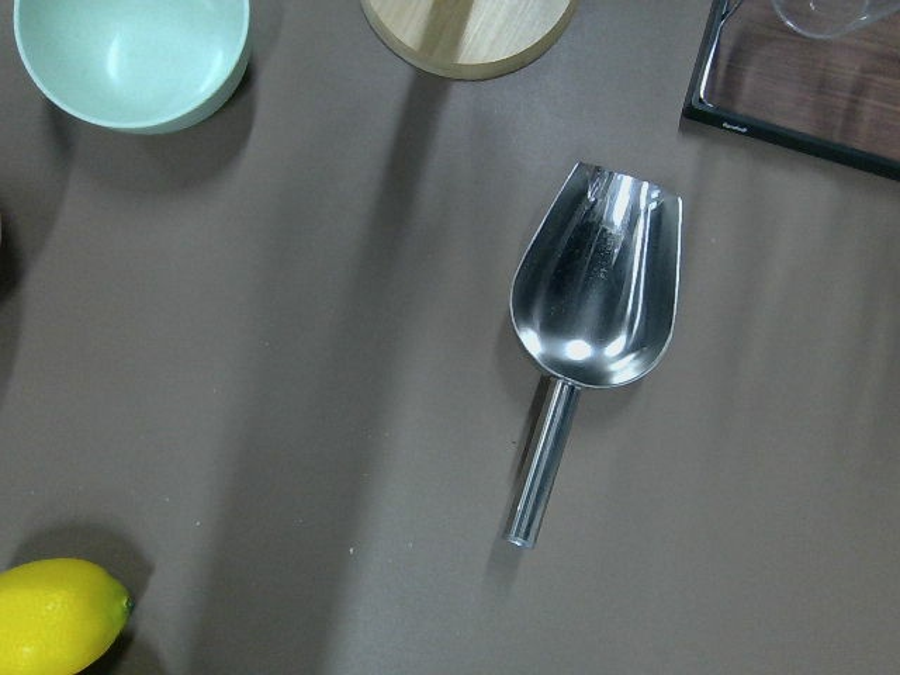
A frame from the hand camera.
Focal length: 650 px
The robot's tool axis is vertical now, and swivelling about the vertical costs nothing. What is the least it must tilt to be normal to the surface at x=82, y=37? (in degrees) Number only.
51
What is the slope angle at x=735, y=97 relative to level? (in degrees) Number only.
2
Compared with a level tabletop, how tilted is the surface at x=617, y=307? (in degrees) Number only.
12
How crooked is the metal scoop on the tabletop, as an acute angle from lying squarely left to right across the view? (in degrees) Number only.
77
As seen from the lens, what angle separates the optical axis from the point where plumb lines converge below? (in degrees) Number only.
4
